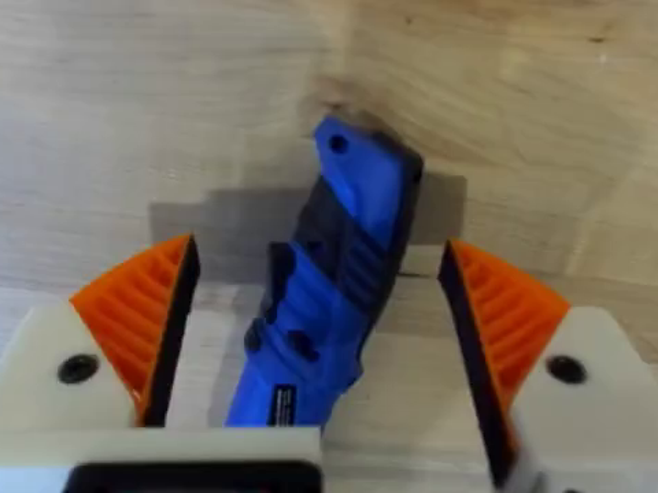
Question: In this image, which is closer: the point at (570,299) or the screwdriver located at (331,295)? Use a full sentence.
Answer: Between the point at (570,299) and the screwdriver located at (331,295), the one closer to the camera is the screwdriver located at (331,295).

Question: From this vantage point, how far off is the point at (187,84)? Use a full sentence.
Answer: The range from the camera to the point at (187,84) is 7.9 in.

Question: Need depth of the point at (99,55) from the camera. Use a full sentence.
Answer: Relative to the camera, the point at (99,55) sits at a depth of 7.7 in.

